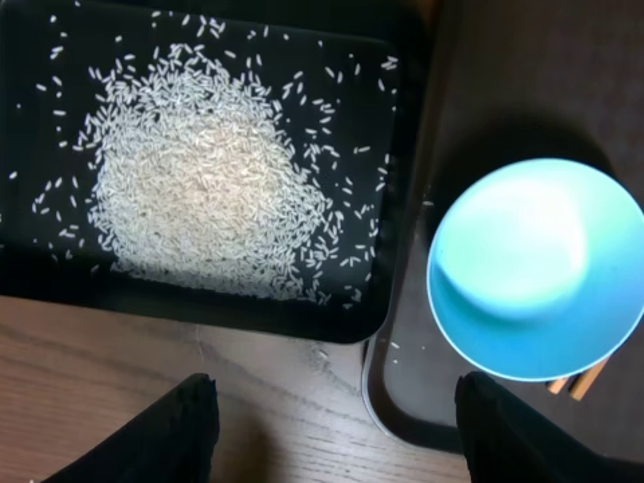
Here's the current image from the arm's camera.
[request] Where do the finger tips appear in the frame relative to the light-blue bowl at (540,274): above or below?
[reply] Below.
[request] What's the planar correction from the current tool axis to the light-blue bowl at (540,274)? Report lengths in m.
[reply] Right: 0.131 meters, then down: 0.067 meters.
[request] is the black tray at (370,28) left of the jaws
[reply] Nope.
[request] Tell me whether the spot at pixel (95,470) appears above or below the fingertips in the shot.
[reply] Below.
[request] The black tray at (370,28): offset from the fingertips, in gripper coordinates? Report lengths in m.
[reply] Right: 0.022 meters, then up: 0.073 meters, then forward: 0.213 meters.
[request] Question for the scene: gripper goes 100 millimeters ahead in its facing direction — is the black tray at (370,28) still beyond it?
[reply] Yep.
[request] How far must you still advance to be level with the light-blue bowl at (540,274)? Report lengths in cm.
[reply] 16.7 centimeters.
